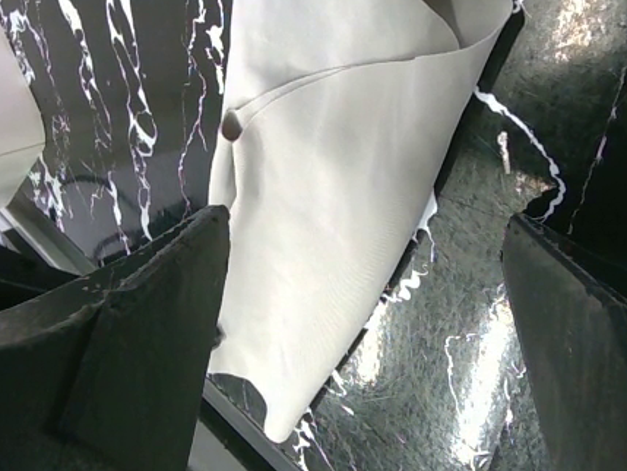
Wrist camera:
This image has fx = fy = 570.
The forward distance from the fingertips along the gripper's axis to the cloth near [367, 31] is 4.1 cm.
